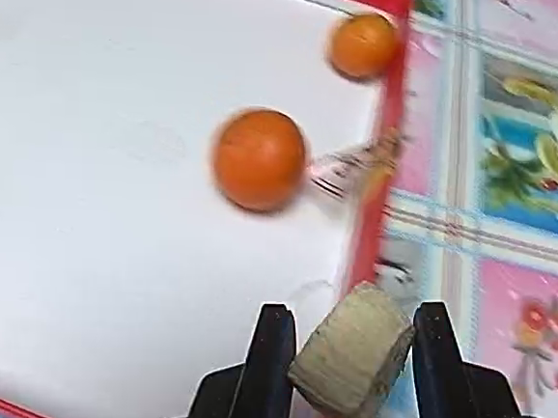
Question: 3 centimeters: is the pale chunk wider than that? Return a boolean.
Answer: false

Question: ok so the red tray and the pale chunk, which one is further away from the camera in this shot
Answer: The red tray is the farther one.

